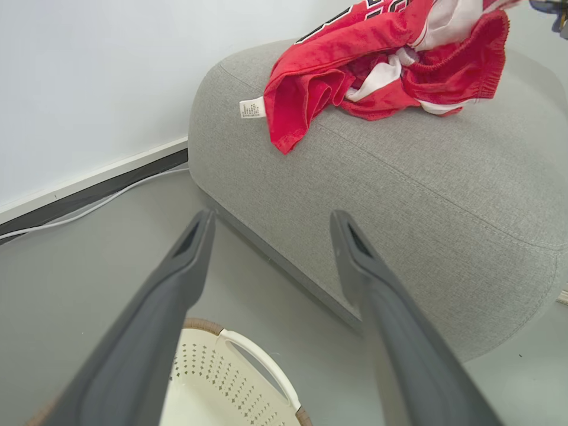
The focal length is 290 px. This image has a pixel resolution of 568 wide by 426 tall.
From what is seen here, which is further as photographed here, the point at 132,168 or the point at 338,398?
the point at 132,168

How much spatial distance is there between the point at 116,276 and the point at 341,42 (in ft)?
1.508

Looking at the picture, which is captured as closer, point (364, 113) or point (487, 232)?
point (487, 232)

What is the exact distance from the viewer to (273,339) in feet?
1.459

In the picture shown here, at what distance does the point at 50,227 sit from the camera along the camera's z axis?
46.7cm

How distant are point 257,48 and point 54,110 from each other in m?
0.319

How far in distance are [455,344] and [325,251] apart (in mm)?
175

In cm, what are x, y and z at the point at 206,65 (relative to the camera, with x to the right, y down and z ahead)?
(-15.6, -29.9, 56.5)

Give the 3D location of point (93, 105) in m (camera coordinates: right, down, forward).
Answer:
(-0.307, -0.173, 0.434)

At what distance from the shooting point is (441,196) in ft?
0.985

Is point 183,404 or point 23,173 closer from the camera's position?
point 183,404

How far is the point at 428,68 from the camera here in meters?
0.327

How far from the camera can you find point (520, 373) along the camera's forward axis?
51.7cm

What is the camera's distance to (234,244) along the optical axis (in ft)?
1.799

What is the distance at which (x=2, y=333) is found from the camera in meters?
0.348

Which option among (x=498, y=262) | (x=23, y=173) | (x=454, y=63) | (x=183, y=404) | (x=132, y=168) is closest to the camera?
(x=498, y=262)

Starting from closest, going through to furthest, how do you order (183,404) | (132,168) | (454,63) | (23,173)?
(454,63), (183,404), (23,173), (132,168)

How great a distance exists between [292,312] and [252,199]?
0.201 metres

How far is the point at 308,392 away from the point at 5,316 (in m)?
0.434

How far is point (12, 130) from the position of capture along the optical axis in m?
0.361

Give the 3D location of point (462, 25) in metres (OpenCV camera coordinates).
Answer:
(0.183, -0.192, 0.295)

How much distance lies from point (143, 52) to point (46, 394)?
0.507 metres

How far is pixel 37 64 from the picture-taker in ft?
1.118
